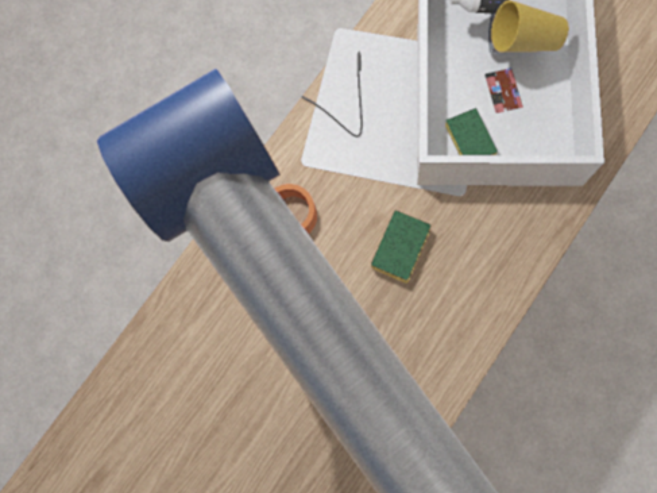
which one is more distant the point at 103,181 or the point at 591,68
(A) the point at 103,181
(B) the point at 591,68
(A) the point at 103,181

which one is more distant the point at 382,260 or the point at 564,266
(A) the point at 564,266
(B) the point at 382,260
(A) the point at 564,266

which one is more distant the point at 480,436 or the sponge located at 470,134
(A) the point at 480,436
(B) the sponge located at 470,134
(A) the point at 480,436

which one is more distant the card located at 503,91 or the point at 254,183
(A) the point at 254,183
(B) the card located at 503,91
(B) the card located at 503,91

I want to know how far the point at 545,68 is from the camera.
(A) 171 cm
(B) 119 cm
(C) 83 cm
(B) 119 cm

